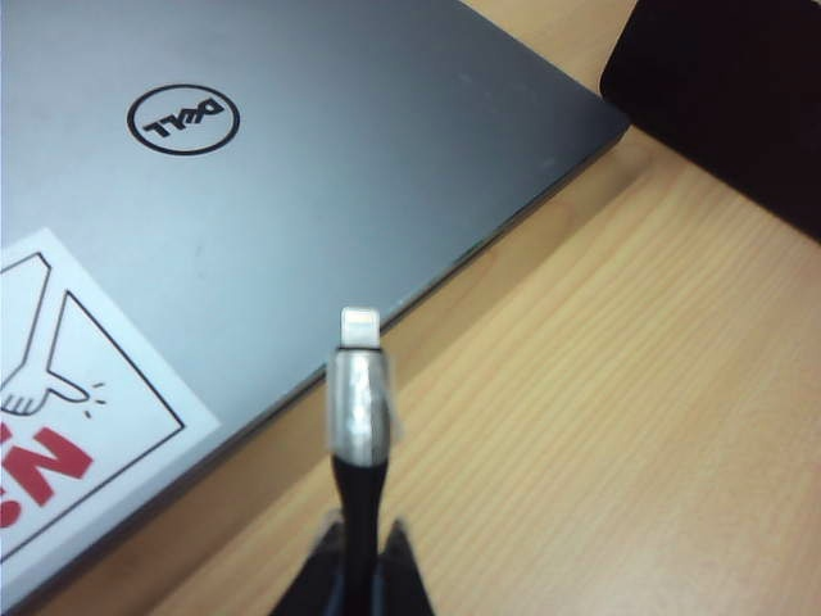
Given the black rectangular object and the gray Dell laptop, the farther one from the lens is the black rectangular object.
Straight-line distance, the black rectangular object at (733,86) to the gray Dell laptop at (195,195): 23 centimetres.
